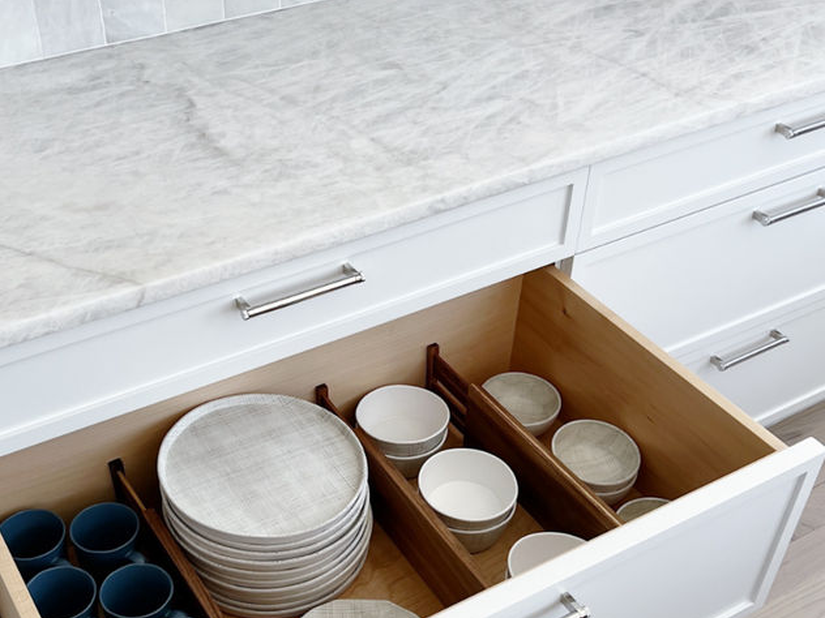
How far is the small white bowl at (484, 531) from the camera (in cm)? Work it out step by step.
Edges: (444, 523), (515, 510)
True size ≈ 8.7 cm
Size in pixels = √((515 - 444)² + (523 - 510)²) = 72 px
Focal length ≈ 1070 px
Distance from the camera = focal length × true size / size in pixels = 1070 × 8.7 / 72 = 129.3 cm
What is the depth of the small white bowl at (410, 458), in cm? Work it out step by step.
Edges: (381, 451), (448, 434)
True size ≈ 9.1 cm
Size in pixels = √((448 - 381)² + (451 - 434)²) = 69 px
Distance from the camera = focal length × true size / size in pixels = 1070 × 9.1 / 69 = 141.1 cm
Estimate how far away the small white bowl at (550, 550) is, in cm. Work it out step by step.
Edges: (507, 577), (584, 540)
True size ≈ 10.2 cm
Size in pixels = √((584 - 507)² + (577 - 540)²) = 85 px
Distance from the camera = focal length × true size / size in pixels = 1070 × 10.2 / 85 = 128.4 cm
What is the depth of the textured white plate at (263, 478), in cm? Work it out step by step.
Edges: (157, 471), (367, 471)
True size ≈ 25.1 cm
Size in pixels = 367 - 157 = 210 px
Distance from the camera = focal length × true size / size in pixels = 1070 × 25.1 / 210 = 127.9 cm
